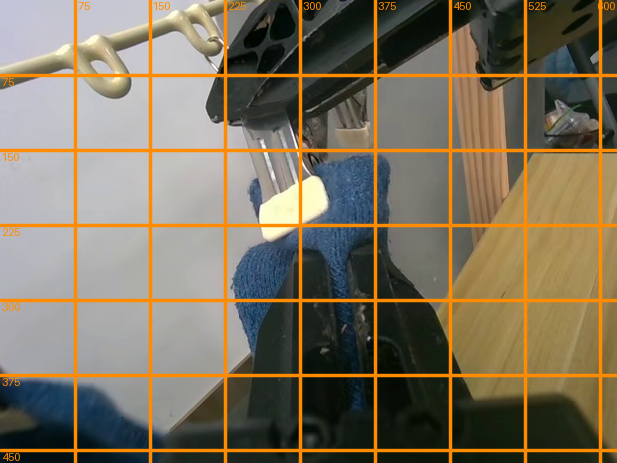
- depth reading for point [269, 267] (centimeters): 10.6
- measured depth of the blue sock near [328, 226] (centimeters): 9.6
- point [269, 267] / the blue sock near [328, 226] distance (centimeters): 2.2
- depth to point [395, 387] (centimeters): 6.1
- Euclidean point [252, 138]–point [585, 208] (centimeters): 39.2
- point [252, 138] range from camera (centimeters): 11.3
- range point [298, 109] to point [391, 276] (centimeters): 5.3
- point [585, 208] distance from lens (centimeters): 37.7
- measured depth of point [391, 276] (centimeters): 8.4
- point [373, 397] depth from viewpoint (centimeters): 6.1
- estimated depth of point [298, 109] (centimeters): 10.6
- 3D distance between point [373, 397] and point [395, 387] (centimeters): 0.4
